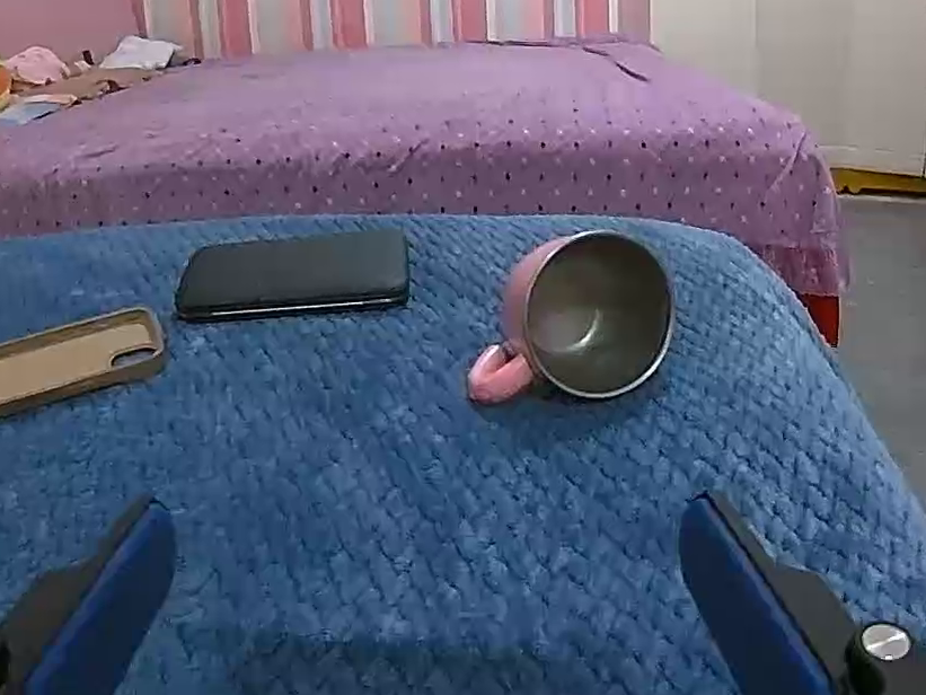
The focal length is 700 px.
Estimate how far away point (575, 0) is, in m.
2.663
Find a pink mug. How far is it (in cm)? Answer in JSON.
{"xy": [581, 315], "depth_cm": 34.4}
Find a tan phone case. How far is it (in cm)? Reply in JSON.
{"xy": [51, 366], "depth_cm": 37.9}
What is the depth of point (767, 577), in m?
0.083
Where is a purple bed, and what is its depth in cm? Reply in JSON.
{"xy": [329, 129], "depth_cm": 109.2}
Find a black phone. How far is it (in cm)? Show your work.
Position in the image: (292, 272)
Opposite edges: (180, 283), (408, 266)
Span in pixels = sqrt((408 - 180)^2 + (283 - 266)^2) = 229 px
Real span: about 15.2 cm
Depth = focal length * real span / span in pixels = 700 * 15.2 / 229 = 46.5 cm
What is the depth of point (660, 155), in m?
0.977
